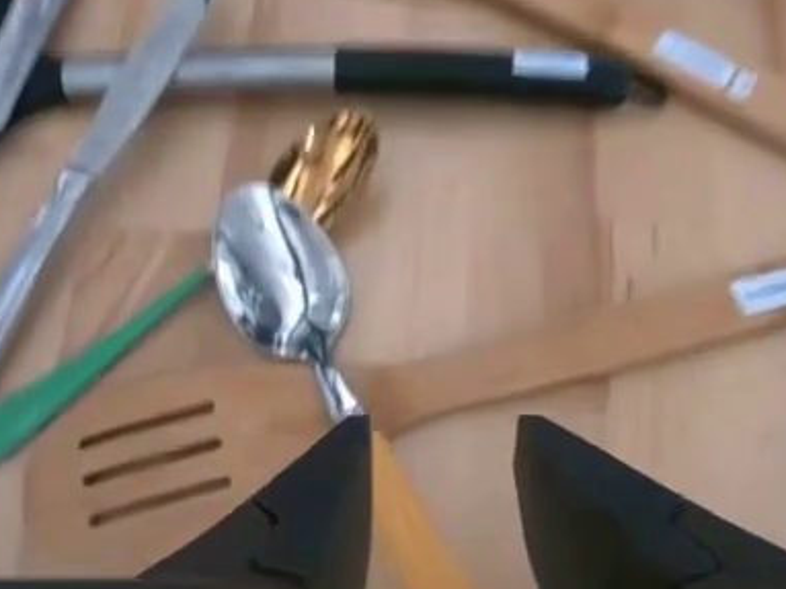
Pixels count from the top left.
Operator: Suppose a robot drags the green-handled utensil at <79, 374> a little to the left. Relative to the image, is that toward the centre or away from the centre? Return JSON.
Robot: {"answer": "away from the centre"}
Operator: In an upside-down mirrored copy of this picture, flipped only top to bottom, which half holds the green-handled utensil at <79, 374>: right or left? Return JSON.
Robot: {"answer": "left"}
